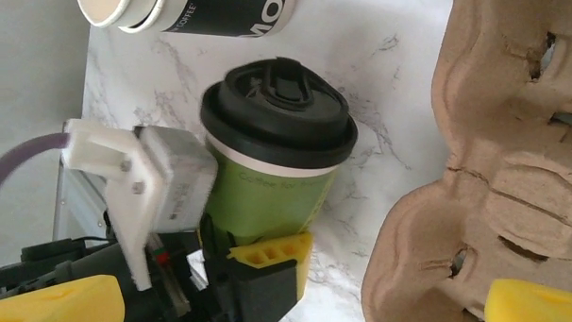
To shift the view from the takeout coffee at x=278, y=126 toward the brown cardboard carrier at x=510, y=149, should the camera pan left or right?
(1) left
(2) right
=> 2
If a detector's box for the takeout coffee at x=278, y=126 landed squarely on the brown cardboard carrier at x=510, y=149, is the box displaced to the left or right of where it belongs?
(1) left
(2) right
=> 2
